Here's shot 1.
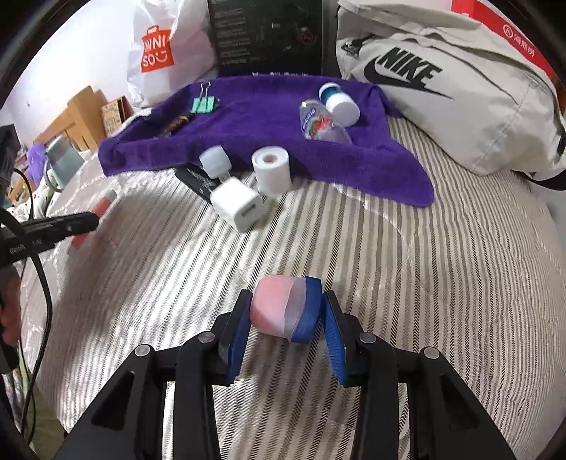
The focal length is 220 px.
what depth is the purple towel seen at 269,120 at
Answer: 24.2 cm
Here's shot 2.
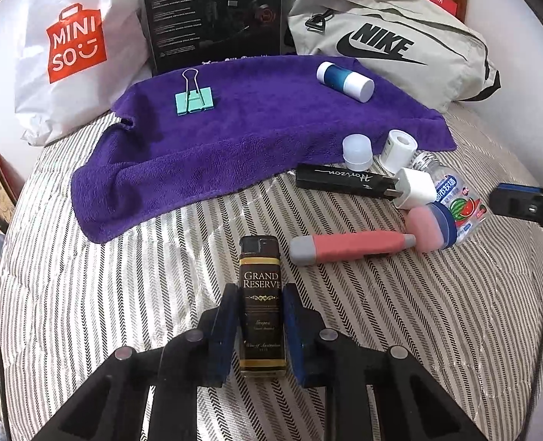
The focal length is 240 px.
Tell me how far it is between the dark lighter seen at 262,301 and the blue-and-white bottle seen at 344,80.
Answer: 27.9 cm
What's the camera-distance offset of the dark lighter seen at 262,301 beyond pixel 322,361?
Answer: 4.5 cm
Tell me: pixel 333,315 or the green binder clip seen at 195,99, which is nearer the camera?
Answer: pixel 333,315
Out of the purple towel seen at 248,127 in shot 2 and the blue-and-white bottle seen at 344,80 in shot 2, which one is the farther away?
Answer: the blue-and-white bottle
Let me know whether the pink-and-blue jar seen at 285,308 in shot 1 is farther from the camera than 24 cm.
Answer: nope
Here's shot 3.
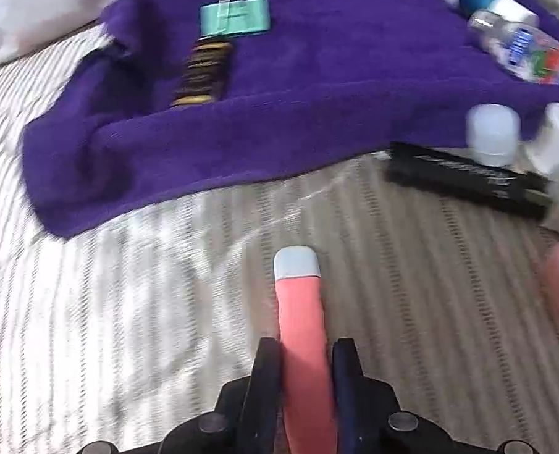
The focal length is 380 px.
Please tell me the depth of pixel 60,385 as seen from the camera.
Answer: 12.2 cm
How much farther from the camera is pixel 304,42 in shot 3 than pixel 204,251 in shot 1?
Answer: 7.1 cm
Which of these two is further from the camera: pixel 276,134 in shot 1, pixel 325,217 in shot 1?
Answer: pixel 276,134 in shot 1
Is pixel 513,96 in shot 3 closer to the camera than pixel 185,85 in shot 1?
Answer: yep
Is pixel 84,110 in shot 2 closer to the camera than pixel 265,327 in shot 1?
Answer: nope
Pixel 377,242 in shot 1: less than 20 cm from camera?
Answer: yep
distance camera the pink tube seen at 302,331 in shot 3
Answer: 12.0 cm
